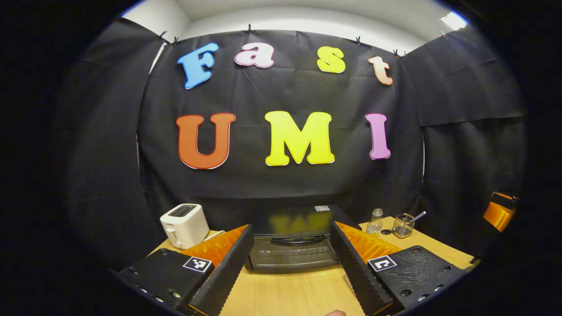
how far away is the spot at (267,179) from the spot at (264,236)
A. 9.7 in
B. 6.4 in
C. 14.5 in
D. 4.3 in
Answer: C. 14.5 in
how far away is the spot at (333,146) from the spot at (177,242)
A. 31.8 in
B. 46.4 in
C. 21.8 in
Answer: A. 31.8 in
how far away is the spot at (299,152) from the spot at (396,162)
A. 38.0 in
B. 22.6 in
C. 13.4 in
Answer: B. 22.6 in
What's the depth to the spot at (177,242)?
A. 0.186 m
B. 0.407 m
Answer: B. 0.407 m
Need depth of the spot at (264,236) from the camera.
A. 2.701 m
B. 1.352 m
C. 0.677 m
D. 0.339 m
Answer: D. 0.339 m
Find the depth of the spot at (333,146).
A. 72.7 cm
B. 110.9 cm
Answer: A. 72.7 cm
